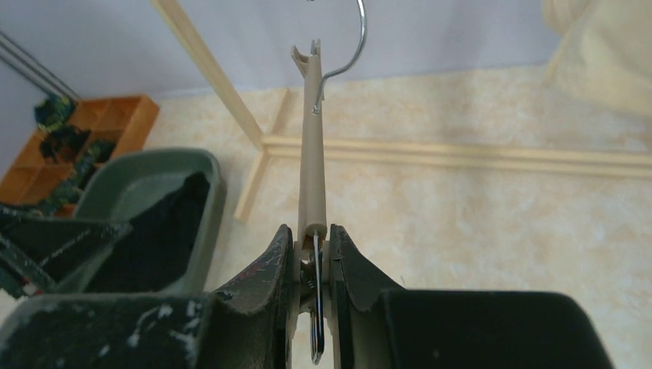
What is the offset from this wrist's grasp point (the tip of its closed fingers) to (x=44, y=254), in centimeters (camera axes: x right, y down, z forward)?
(-23.4, 3.7, 12.8)

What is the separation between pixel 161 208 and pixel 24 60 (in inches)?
19.21

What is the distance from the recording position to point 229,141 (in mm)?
623

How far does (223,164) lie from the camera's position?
59.9 cm

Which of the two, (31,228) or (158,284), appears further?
(158,284)

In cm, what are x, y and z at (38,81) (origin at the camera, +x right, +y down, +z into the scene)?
(-62.6, -22.8, 71.3)

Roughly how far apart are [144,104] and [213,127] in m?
0.16

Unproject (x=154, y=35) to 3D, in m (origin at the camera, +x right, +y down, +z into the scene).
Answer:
(-0.315, -0.277, 0.604)

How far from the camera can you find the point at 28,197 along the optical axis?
62.3 cm

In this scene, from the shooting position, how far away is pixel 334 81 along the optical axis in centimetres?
63.2

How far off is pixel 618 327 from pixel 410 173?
0.957ft

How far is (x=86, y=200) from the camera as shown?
0.56m

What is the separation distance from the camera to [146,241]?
1.706 ft

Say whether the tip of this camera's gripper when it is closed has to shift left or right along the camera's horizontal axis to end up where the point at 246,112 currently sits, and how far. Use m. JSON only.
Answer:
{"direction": "left", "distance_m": 0.116}

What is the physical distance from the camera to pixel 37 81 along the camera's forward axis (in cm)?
71.2

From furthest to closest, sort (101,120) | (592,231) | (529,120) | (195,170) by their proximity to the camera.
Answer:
(101,120) > (195,170) > (529,120) > (592,231)

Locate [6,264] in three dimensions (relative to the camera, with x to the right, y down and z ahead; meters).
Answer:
(-0.262, 0.063, 0.269)

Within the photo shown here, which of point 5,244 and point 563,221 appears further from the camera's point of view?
point 563,221

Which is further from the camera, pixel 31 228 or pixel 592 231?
pixel 592 231

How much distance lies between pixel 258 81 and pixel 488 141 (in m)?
0.44

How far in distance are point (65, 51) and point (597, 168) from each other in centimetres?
94.3

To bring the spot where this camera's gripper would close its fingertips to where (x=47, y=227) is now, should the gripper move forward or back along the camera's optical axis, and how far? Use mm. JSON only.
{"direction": "forward", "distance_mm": 133}

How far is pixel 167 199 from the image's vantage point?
0.54 metres

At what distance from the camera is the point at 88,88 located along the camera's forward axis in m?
0.76

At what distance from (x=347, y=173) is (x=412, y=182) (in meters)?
0.10

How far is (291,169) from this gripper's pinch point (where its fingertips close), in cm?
41.2

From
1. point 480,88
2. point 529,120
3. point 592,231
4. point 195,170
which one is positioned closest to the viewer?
point 592,231
